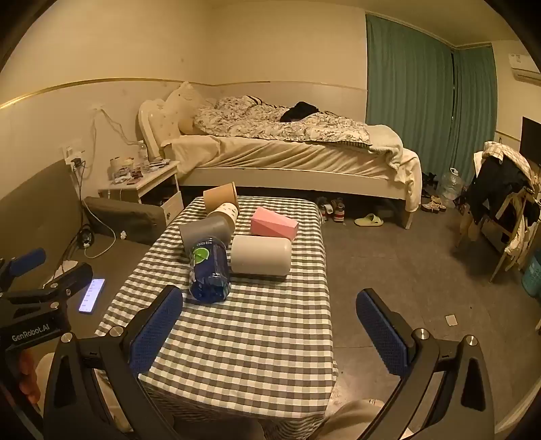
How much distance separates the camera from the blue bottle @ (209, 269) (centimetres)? 30.8 centimetres.
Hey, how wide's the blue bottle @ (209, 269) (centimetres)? It's about 6.3 centimetres across.
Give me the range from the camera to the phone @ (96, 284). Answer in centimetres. I'd say 54.5 centimetres.
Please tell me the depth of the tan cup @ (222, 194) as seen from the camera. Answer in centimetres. 52.9 centimetres from the camera.
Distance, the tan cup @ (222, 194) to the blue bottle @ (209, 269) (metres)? Around 0.269 metres, point to point.
